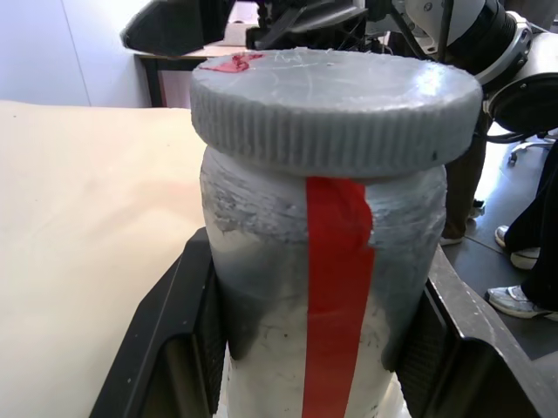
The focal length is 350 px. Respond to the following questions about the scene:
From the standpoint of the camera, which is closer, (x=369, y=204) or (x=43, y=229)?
(x=369, y=204)

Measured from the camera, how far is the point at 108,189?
418 millimetres

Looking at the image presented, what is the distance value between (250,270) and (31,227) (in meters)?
0.38

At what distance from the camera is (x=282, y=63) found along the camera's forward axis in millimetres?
68

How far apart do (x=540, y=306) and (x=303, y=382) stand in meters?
1.18

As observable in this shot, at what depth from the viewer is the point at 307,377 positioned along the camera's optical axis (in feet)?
0.23

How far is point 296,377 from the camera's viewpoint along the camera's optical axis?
69mm

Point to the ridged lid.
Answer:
(336, 105)

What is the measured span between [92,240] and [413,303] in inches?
13.18

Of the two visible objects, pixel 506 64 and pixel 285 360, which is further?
pixel 506 64

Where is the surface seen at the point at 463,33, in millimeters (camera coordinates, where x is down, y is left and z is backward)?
(-129, -134, -247)

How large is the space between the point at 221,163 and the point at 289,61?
1.05 inches

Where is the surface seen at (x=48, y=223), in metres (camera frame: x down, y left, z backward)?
(0.013, 0.241, -0.356)

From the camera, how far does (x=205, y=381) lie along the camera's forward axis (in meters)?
0.06

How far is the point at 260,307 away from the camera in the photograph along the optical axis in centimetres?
6.2

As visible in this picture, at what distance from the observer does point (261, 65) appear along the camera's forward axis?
6.5 cm

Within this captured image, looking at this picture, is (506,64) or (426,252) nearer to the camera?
(426,252)

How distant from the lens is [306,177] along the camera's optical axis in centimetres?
5.4
